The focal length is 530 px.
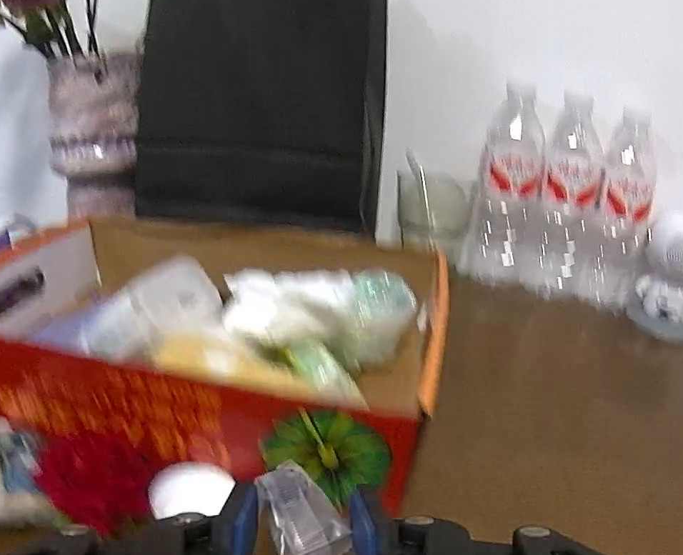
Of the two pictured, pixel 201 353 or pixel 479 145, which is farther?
pixel 479 145

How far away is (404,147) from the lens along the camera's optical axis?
60.0cm

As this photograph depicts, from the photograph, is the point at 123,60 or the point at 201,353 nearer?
the point at 201,353

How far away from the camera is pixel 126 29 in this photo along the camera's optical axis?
2.058ft

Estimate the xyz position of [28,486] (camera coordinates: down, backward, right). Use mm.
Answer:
(94, -205, -149)

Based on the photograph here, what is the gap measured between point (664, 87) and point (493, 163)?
0.234 meters

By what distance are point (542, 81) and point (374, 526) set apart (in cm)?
55.5

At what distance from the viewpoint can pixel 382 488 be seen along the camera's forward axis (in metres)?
0.224

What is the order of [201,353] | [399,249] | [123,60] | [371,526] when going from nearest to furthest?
[371,526]
[201,353]
[399,249]
[123,60]

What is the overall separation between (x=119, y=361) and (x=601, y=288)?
51.6 cm

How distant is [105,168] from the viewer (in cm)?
57.3

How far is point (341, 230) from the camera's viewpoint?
1.718 feet

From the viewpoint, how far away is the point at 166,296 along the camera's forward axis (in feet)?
0.965

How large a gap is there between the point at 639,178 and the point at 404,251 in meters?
0.285

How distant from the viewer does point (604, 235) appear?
52.1 cm

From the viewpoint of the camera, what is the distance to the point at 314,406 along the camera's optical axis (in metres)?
0.215

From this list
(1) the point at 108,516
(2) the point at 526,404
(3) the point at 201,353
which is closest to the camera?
(1) the point at 108,516

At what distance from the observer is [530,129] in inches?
20.46

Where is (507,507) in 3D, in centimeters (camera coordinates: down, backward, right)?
(11.9, -25.4, 9.1)

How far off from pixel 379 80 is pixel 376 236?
0.188 metres

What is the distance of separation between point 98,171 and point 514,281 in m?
0.496

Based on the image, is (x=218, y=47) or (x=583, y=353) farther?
(x=218, y=47)

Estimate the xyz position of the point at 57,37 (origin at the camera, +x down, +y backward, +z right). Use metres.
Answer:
(-0.297, -0.513, -0.319)
